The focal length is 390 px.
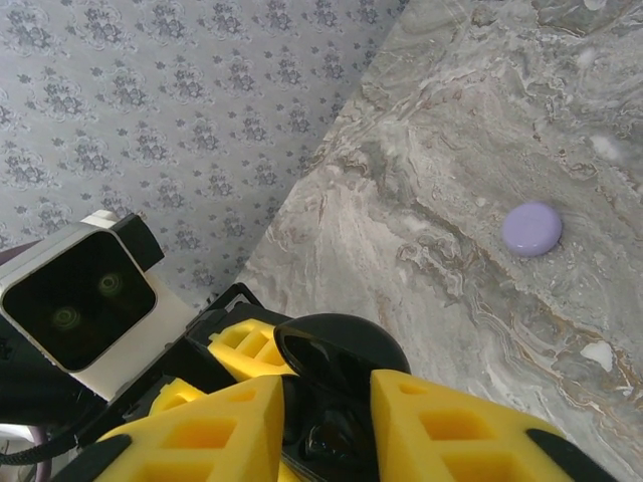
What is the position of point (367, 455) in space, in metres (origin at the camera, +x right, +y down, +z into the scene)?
(0.010, 0.050, 0.091)

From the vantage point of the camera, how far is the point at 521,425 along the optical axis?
64 millimetres

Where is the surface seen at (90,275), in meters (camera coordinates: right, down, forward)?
(-0.085, 0.013, 0.143)

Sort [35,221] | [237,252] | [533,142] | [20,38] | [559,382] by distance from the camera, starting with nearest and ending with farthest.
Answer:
[559,382]
[533,142]
[20,38]
[35,221]
[237,252]

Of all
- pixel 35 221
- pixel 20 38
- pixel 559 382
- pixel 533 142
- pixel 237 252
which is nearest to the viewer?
pixel 559 382

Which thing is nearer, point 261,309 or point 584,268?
point 261,309

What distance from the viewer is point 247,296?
0.661 feet

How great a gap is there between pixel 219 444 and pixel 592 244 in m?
0.345

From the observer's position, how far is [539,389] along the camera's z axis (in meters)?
0.305

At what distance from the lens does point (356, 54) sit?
0.723 metres

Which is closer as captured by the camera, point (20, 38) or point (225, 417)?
point (225, 417)

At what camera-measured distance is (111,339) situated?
15.2 cm

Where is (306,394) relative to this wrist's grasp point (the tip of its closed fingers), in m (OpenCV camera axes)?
(-0.006, 0.008, 0.018)

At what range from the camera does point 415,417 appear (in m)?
0.068

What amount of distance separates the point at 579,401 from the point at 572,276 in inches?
3.79

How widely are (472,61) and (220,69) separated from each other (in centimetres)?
38.1

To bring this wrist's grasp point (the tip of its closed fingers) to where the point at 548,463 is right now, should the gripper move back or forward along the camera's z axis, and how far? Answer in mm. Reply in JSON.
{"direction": "back", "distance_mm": 39}

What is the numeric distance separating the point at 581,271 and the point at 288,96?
1.788 ft

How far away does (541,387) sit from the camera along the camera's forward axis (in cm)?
30.5

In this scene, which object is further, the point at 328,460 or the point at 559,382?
the point at 559,382

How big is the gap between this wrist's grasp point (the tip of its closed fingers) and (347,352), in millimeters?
10

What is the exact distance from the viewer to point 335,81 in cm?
72.5

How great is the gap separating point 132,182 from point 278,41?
1.098ft

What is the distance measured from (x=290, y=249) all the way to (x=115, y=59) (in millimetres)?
376

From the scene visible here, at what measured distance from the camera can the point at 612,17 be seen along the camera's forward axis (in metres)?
0.384

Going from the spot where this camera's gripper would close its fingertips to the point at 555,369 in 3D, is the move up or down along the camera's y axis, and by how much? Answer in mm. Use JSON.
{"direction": "down", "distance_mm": 64}

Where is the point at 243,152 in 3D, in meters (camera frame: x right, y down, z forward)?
(-0.141, -0.159, 0.697)
